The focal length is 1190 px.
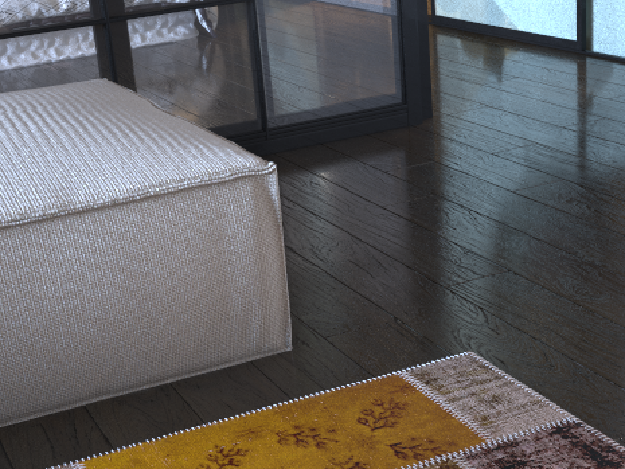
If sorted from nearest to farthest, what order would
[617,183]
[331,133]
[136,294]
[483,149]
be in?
[136,294] → [617,183] → [483,149] → [331,133]

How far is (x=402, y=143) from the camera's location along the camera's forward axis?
3417mm

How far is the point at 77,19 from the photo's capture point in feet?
10.2

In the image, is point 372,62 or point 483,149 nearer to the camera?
point 483,149

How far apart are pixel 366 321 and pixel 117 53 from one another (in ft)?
4.33

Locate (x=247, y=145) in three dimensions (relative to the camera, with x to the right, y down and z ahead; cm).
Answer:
(-18, -25, 339)

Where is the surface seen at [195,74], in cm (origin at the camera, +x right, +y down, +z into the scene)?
(-32, -44, 328)

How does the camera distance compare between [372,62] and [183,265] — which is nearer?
[183,265]

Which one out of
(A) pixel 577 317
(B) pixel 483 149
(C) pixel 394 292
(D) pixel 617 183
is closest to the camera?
(A) pixel 577 317

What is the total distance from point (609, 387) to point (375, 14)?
1.85 m

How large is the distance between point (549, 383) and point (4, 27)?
5.89 feet

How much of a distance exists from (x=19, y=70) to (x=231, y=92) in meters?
0.59

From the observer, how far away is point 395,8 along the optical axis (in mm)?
3493

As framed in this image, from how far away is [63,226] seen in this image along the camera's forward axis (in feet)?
6.10

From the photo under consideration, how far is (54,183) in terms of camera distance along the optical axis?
192cm

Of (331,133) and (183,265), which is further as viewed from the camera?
(331,133)

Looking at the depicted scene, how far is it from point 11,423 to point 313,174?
1443mm

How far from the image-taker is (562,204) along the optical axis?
108 inches

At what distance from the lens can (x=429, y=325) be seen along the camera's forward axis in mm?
2155

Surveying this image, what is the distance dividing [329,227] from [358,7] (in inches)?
37.1

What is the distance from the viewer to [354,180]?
3.10 m

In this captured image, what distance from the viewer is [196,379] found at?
2020 millimetres

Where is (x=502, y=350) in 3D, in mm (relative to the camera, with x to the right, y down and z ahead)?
(322, 197, 2031)
